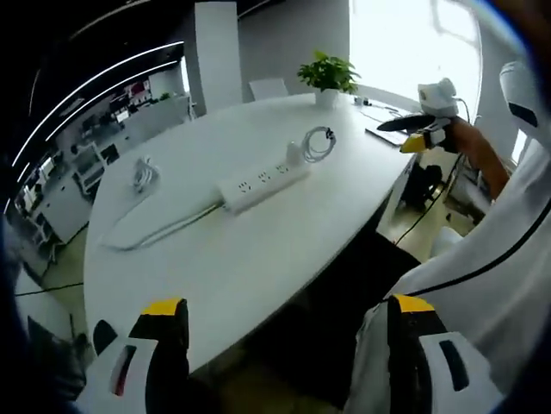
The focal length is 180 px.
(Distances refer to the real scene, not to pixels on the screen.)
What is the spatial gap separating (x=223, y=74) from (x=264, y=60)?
97.8 centimetres

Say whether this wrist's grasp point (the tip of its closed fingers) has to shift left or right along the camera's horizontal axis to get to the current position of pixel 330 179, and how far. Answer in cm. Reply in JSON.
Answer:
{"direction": "right", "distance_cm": 10.3}

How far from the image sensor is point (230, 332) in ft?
0.581

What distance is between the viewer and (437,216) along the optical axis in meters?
1.342

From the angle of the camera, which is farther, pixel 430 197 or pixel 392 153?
pixel 430 197

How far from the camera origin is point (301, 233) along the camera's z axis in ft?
0.922

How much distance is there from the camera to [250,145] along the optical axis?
53.3 centimetres

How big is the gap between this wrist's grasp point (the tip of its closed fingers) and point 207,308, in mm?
138

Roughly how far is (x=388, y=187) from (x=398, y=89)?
6.889 feet

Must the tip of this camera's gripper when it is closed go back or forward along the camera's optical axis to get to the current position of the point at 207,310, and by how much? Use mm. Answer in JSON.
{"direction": "forward", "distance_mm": 71}

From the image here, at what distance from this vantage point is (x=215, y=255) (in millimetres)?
256

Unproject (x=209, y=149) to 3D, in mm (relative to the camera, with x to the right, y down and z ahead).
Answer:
(-243, -218, 539)

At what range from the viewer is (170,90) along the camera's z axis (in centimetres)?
373.2

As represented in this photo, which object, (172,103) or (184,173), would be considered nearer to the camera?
(184,173)

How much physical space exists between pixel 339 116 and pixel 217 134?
583mm

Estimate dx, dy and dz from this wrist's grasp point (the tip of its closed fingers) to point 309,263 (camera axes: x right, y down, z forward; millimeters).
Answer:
(38, 14, 119)

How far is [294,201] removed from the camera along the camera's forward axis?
334 mm

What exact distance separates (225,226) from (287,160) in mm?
200

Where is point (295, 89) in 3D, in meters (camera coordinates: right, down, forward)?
(0.203, -2.121, 2.533)

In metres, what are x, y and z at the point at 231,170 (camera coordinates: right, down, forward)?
(-0.129, -0.112, 0.428)

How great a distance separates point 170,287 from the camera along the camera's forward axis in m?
0.215

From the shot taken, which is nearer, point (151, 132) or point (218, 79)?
point (151, 132)

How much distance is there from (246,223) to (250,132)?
46.3 centimetres

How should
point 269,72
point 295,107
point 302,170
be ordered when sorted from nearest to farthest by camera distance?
1. point 302,170
2. point 295,107
3. point 269,72

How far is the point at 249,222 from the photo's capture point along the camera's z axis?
300mm

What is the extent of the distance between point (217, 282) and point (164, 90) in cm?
618.9

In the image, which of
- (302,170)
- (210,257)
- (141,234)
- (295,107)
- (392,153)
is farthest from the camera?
(295,107)
